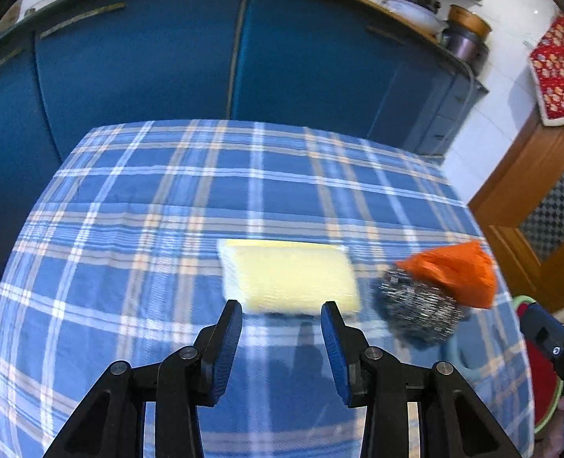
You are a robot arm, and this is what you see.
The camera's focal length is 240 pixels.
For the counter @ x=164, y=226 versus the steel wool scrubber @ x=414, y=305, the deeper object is the counter.
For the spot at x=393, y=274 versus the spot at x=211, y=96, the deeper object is the spot at x=211, y=96.
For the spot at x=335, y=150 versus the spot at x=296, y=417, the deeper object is the spot at x=335, y=150.
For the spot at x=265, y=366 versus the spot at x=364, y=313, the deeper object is the spot at x=364, y=313.
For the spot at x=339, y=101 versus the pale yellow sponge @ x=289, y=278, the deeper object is the spot at x=339, y=101.
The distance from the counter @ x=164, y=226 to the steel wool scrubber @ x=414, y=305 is 0.190 m.
